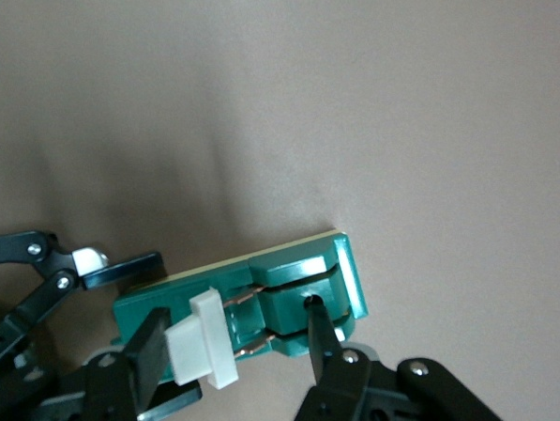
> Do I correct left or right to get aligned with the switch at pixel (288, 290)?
Right
